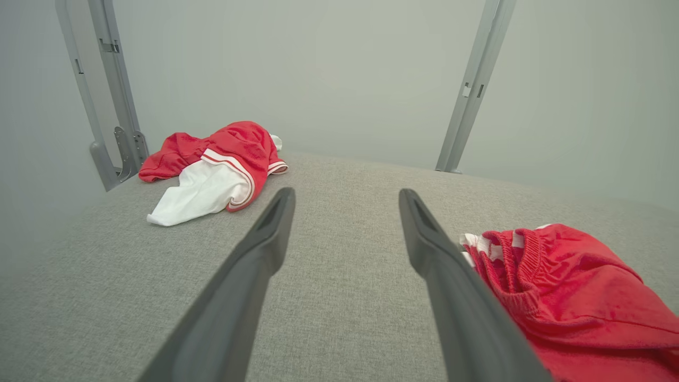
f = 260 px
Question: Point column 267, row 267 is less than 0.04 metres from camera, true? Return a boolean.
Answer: False

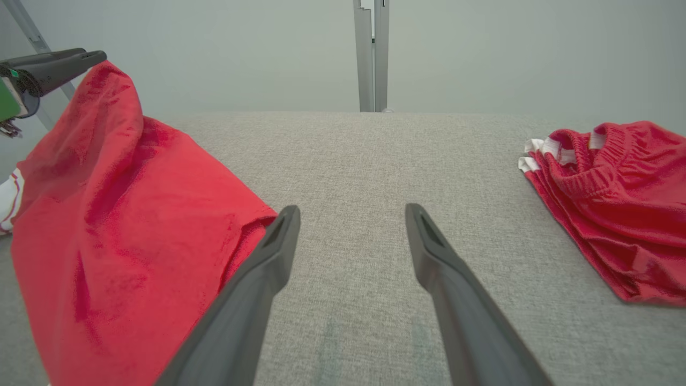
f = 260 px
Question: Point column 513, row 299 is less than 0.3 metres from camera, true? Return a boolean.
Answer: True

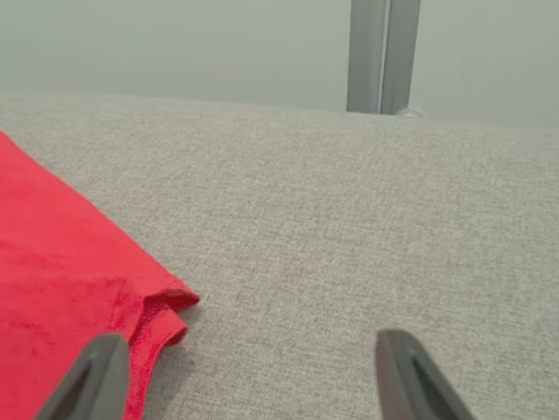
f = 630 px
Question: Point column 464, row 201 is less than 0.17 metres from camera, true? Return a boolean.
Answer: False

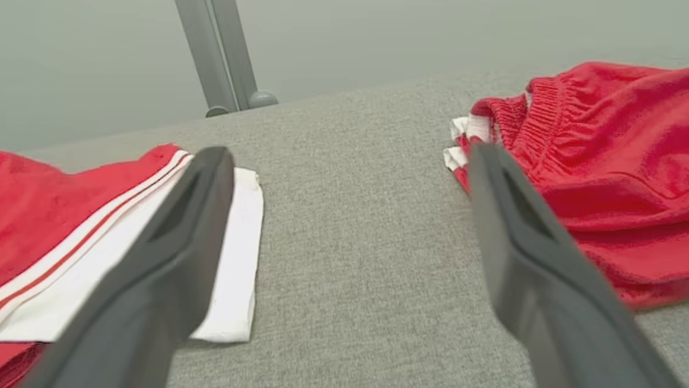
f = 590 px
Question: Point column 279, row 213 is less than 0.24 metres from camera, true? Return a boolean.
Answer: False

